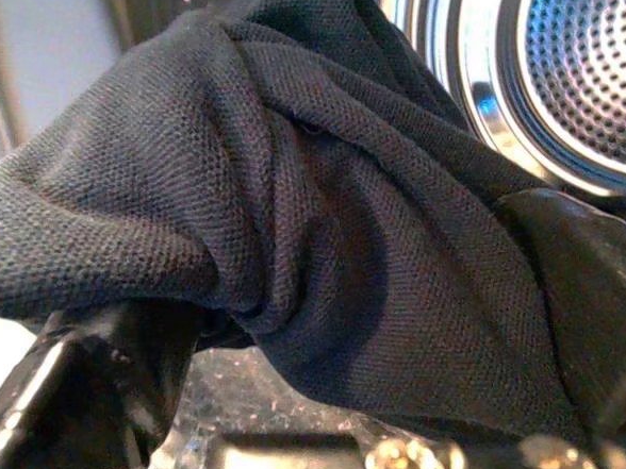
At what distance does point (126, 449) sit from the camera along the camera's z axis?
0.204 ft

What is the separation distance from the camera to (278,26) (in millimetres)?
88

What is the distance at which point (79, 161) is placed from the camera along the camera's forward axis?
6.0 cm

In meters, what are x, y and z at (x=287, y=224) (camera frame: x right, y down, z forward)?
(-0.004, -0.001, 0.062)

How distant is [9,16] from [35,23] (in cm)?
1.0

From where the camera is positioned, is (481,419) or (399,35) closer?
(481,419)

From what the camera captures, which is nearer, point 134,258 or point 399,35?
point 134,258

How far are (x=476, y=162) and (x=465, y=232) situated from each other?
2.0 centimetres

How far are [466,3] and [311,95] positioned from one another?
1.577ft

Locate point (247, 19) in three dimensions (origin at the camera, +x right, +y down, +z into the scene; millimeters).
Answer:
(-13, -44, 87)

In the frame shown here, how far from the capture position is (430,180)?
77 millimetres

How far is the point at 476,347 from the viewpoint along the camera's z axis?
70 mm

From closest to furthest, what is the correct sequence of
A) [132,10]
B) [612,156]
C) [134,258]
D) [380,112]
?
[134,258], [380,112], [132,10], [612,156]

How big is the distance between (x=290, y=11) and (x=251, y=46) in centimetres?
2.1

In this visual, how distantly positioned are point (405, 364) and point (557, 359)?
2.6 centimetres

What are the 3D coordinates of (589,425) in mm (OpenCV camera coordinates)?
(42, 29, 66)

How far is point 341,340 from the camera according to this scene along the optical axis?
0.07 m

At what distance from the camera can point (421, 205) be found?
78mm

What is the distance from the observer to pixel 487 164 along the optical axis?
91 mm

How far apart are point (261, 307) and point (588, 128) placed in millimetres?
514

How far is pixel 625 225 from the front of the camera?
0.229ft

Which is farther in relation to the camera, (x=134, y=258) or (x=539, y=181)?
(x=539, y=181)

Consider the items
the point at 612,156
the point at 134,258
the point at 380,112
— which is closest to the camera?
the point at 134,258
